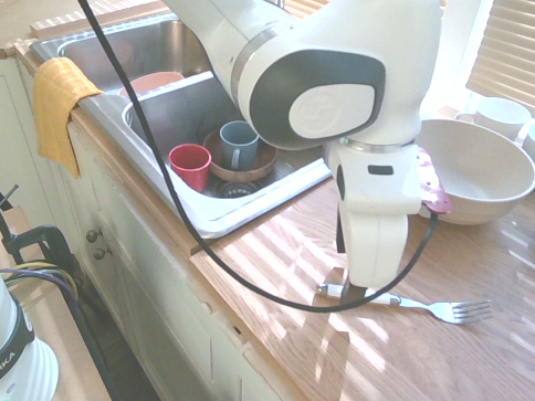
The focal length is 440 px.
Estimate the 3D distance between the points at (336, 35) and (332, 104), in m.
0.051
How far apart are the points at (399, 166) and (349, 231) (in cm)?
7.2
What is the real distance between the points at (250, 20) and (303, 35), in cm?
7.4
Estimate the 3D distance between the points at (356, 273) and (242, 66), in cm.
20.9
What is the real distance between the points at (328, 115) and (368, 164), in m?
0.083
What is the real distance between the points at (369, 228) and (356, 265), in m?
0.039
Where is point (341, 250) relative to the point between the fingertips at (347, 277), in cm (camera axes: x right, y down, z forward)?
0.0, -2.6, 3.1
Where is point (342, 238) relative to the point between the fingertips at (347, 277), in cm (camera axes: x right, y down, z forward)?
-0.1, -4.4, 2.0
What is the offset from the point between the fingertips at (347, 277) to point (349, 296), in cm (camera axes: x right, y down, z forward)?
-1.4, 0.2, -5.9
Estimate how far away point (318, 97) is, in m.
0.320
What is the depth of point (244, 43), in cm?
36.4
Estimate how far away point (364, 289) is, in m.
0.462
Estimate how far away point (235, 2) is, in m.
0.400
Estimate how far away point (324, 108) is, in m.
0.326
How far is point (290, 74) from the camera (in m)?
0.314
